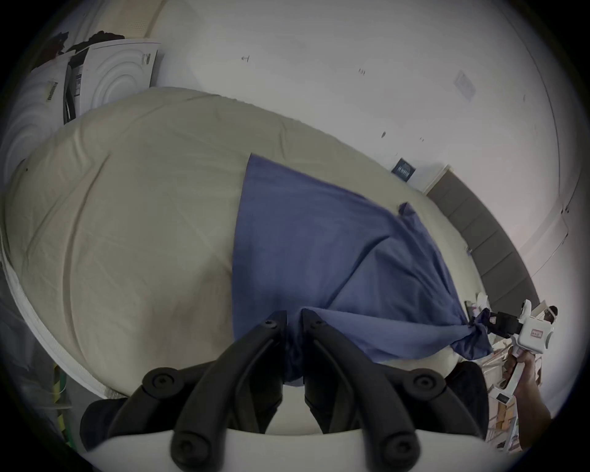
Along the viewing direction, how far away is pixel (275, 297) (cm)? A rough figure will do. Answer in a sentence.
Pixel (275, 297) sits 17 cm from the camera.
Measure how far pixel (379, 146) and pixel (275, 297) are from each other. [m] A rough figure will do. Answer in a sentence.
distance from pixel (379, 146) to pixel (275, 297) is roughly 1.22 m
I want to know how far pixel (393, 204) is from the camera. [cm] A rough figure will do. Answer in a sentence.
The estimated depth of pixel (393, 204) from the camera is 52 cm.
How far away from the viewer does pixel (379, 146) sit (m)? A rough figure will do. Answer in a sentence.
The distance from the camera to pixel (379, 146) is 1.00 m.
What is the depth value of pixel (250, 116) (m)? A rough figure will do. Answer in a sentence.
In this image, the depth of pixel (250, 116) is roughly 0.55 m.
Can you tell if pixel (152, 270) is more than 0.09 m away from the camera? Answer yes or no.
Yes.
